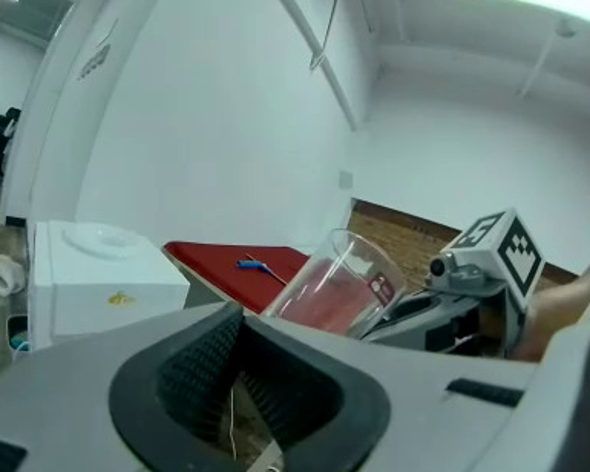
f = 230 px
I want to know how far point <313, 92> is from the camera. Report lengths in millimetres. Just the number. 1465
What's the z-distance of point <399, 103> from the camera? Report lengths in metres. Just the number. 2.440
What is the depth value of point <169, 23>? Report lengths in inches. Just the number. 19.8
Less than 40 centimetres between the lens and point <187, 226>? no
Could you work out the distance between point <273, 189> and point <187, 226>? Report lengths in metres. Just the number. 0.654
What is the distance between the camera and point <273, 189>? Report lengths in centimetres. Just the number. 143.0
